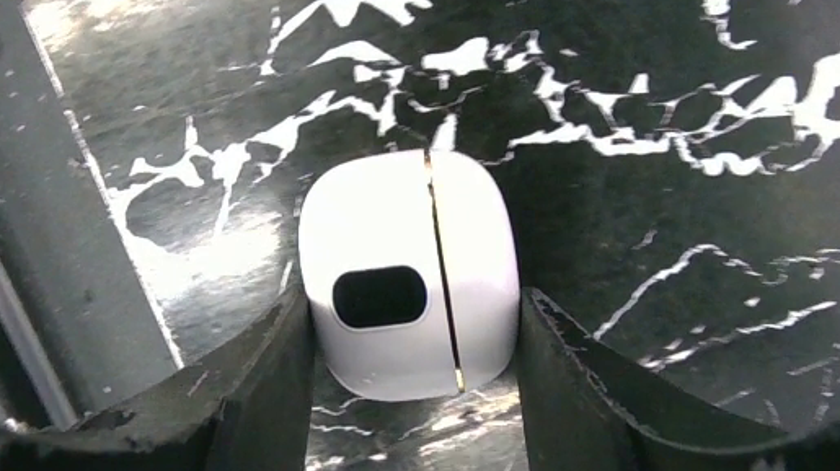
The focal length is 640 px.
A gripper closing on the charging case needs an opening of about 0.042 m.
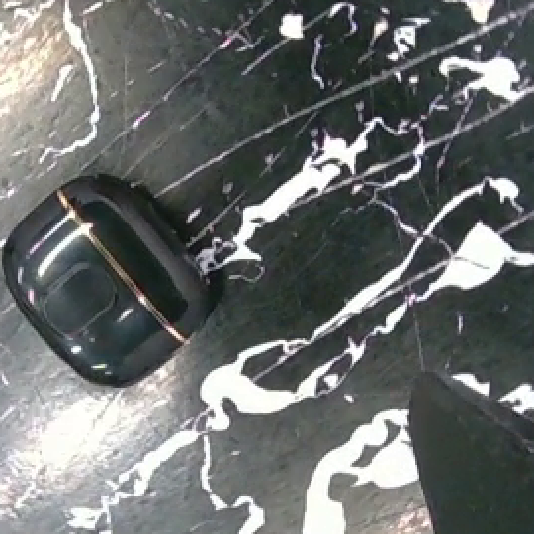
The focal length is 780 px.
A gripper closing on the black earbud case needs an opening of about 0.044 m.
